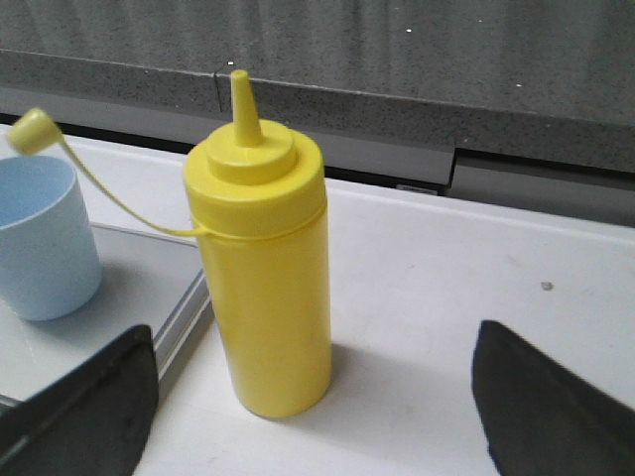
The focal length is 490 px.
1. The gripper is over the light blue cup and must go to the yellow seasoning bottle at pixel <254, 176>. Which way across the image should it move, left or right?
Right
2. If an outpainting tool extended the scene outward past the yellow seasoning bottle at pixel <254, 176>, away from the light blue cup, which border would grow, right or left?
Right
